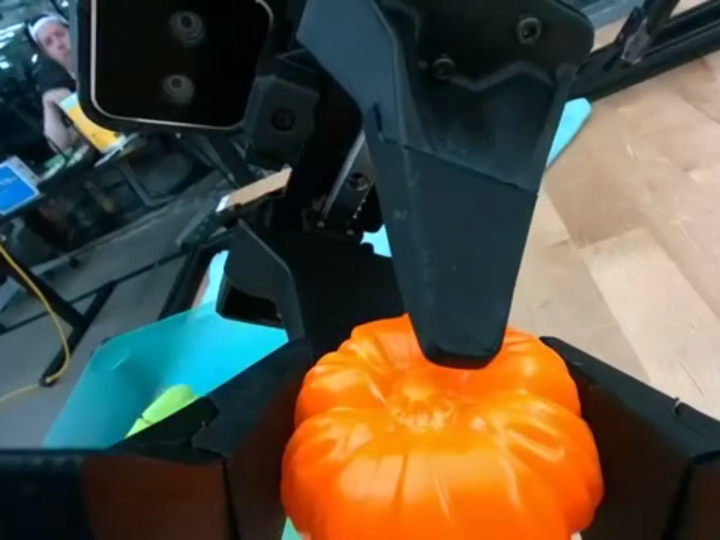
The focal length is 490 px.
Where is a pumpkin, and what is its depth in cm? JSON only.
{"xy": [440, 452], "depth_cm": 6.5}
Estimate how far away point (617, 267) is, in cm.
31.7
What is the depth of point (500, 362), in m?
0.077
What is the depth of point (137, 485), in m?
0.042
